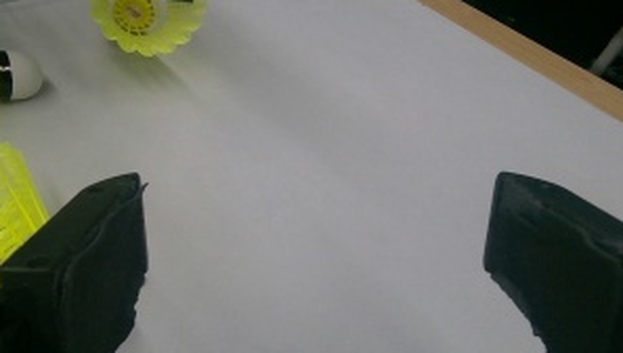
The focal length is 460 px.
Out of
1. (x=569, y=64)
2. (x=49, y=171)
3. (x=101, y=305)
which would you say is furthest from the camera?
(x=569, y=64)

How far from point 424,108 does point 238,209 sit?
164mm

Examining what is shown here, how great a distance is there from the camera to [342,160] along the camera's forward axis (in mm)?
271

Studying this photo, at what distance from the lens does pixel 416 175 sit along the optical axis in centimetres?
27.7

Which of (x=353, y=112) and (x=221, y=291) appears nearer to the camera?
(x=221, y=291)

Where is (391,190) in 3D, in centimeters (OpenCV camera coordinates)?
(4.5, 0.8, 26.4)

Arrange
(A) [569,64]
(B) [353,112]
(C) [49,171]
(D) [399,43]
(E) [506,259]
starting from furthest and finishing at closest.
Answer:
(A) [569,64], (D) [399,43], (B) [353,112], (C) [49,171], (E) [506,259]

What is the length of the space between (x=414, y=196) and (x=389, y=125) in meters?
0.060

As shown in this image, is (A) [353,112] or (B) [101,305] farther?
(A) [353,112]

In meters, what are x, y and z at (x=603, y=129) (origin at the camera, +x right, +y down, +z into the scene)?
(0.217, -0.035, 0.355)

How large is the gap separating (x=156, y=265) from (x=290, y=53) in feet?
0.648

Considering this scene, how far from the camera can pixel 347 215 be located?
0.244 meters

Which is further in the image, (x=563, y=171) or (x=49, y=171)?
(x=563, y=171)

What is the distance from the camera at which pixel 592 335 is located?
72 millimetres

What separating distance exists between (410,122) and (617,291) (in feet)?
0.821

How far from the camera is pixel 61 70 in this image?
10.67 inches

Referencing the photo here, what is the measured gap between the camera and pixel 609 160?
1.081 ft

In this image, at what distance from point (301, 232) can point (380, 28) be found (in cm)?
23.3

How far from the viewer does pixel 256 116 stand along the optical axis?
0.924ft

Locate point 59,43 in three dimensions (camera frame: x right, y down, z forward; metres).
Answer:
(-0.167, -0.089, 0.288)

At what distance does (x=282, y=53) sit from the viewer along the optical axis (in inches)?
13.16

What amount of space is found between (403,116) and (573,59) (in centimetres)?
151.7

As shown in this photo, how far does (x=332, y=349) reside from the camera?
0.629 ft
